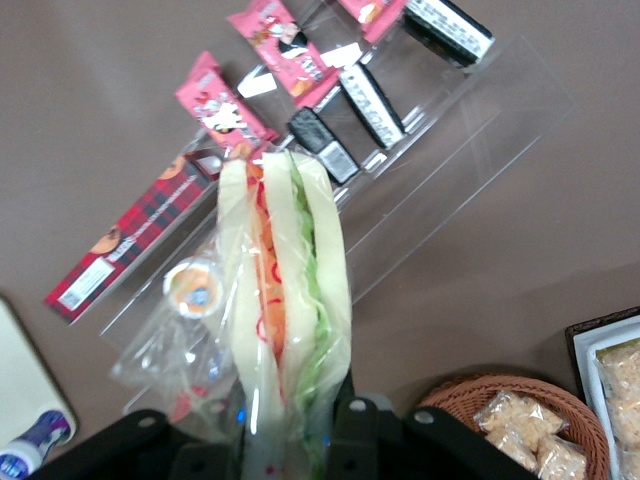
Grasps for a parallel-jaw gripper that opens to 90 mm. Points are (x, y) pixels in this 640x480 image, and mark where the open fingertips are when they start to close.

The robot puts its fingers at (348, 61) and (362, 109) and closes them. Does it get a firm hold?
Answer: No

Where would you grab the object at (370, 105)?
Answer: [[346, 126], [393, 90]]

